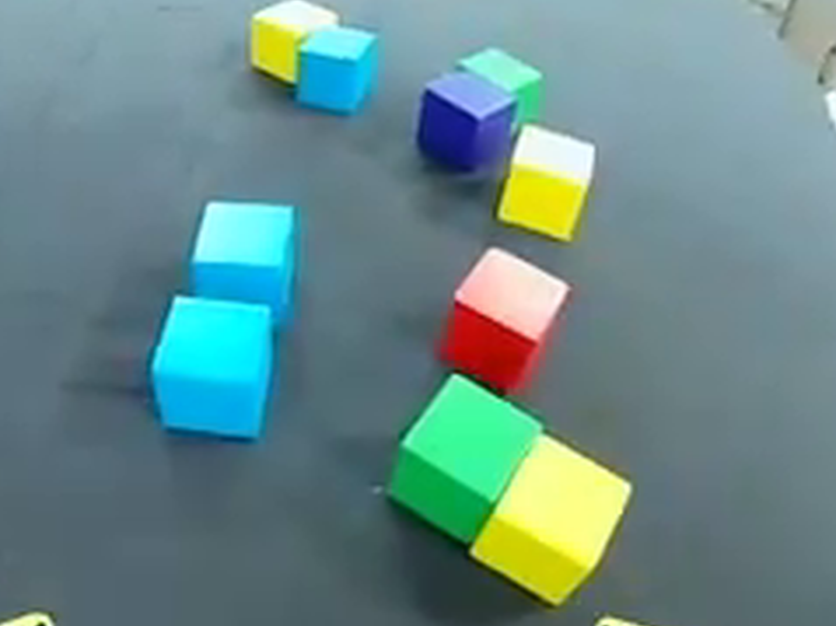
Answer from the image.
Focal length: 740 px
Question: Grasp planning: width of the green cube @ (470, 442)?
Answer: 3.0 cm

Question: Estimate the blue cube @ (211, 354)'s real width, not how big it looks in the image.
Answer: 3.3 cm

Question: Depth of the yellow cube @ (547, 536) from the viewer?
Answer: 18.0 cm

Question: For the green cube @ (470, 442) and the purple cube @ (463, 110), whose distance to the camera is larger?
Answer: The purple cube

